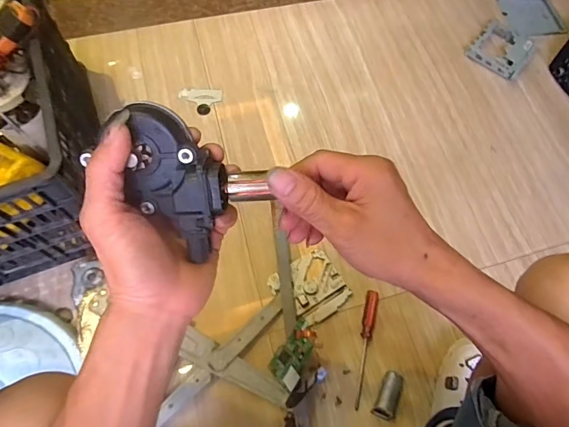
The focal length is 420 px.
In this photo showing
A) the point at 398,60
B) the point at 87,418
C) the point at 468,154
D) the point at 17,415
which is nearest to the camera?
the point at 87,418

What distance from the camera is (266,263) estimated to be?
788 mm

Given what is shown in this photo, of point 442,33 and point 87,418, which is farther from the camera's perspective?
point 442,33

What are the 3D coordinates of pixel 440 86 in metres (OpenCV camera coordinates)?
(0.362, -0.296, 0.937)

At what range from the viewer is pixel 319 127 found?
0.895m

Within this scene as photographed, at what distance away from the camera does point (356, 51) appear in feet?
3.232

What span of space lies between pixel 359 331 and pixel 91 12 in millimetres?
956

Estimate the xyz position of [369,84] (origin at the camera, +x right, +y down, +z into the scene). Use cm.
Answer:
(19.9, -30.0, 95.1)

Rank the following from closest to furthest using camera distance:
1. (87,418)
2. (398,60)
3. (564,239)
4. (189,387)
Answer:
(87,418)
(189,387)
(564,239)
(398,60)

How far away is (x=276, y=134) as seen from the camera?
0.901 m

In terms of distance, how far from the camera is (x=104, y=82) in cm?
95.4

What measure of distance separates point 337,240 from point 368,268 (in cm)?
2.9

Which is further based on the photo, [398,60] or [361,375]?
[398,60]

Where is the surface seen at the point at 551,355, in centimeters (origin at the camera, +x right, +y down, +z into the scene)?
(17.7, 9.3, 27.4)

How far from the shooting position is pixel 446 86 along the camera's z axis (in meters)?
0.937

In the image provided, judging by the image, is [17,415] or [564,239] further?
[564,239]

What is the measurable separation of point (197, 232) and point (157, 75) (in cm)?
76.1

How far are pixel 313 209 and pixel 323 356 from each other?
52.4 cm

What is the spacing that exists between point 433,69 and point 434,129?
0.547 feet

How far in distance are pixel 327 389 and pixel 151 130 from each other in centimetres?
57.9

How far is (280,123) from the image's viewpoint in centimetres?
91.1

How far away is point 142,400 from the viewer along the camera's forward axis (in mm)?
287

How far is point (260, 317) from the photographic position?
29.24 inches
